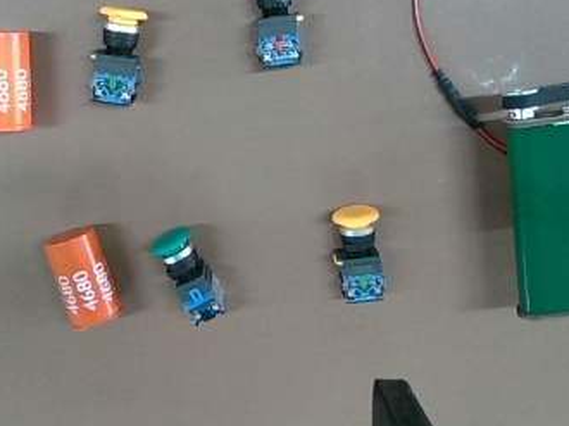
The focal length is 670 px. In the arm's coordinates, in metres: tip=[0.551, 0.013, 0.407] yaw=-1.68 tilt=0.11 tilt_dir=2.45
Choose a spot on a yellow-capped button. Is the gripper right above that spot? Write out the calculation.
Yellow-capped button: pixel (357, 216)
Where the gripper would land: (240, 130)
Gap right in the image ≈ 0.098 m
Gap up in the image ≈ -0.070 m
Image right, in the arm's axes = (cos(yaw), sin(yaw)) = (cos(-1.68), sin(-1.68)) = (-0.109, -0.994)
Image up, in the arm's axes = (-sin(yaw), cos(yaw)) = (0.994, -0.109)
Move = gap right × image right + gap up × image up = 0.098 × (-0.109, -0.994) + (-0.070) × (0.994, -0.109) = (-0.080, -0.090) m
New position = tip + move = (0.551, 0.013) + (-0.080, -0.090) = (0.471, -0.077) m
Distance to move = √((-0.080)² + (-0.090)²) = 0.120 m
Lined up (within 0.02 m)? 0.120 ≥ 0.02, so no
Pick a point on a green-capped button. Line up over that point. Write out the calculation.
Green-capped button: pixel (173, 242)
Where the gripper would land: (240, 130)
Gap right in the image ≈ -0.057 m
Gap up in the image ≈ -0.090 m
Image right, in the arm's axes = (cos(yaw), sin(yaw)) = (cos(-1.68), sin(-1.68)) = (-0.109, -0.994)
Image up, in the arm's axes = (-sin(yaw), cos(yaw)) = (0.994, -0.109)
Move = gap right × image right + gap up × image up = -0.057 × (-0.109, -0.994) + (-0.090) × (0.994, -0.109) = (-0.083, 0.066) m
New position = tip + move = (0.551, 0.013) + (-0.083, 0.066) = (0.468, 0.079) m
Distance to move = √((-0.083)² + 0.066²) = 0.106 m
Lined up before the move (within 0.02 m)? 0.106 ≥ 0.02, so no
